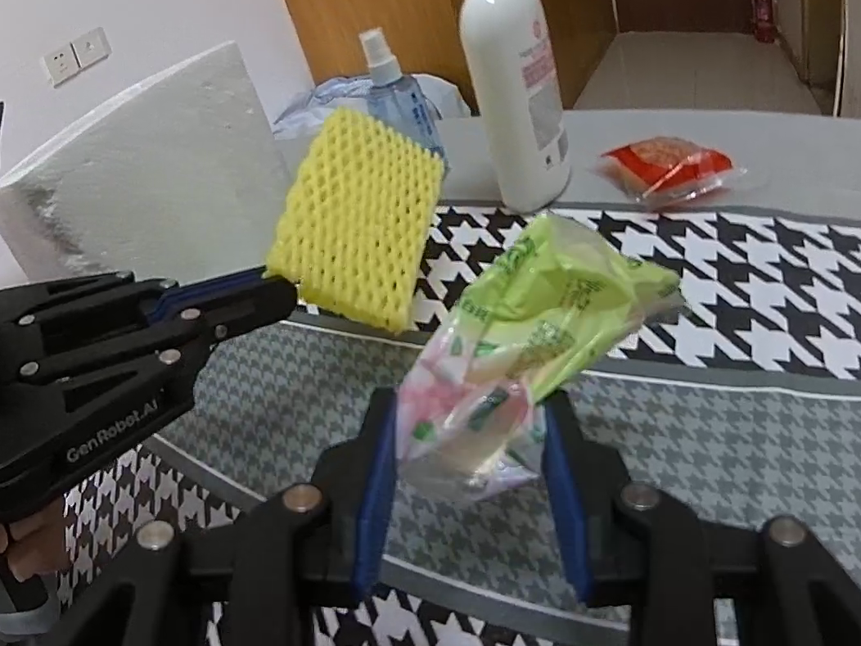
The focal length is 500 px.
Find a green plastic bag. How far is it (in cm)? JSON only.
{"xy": [561, 297], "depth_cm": 11.6}
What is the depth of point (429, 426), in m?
0.107
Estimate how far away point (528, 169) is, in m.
0.302
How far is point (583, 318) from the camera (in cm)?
11.6
